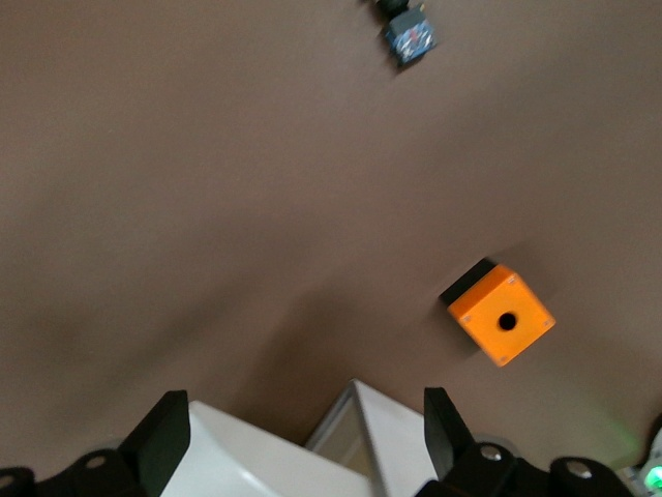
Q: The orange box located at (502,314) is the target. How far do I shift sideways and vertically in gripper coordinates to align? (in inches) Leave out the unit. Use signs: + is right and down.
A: (+7.3, +1.3)
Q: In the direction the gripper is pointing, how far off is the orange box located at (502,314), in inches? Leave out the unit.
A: 9.4
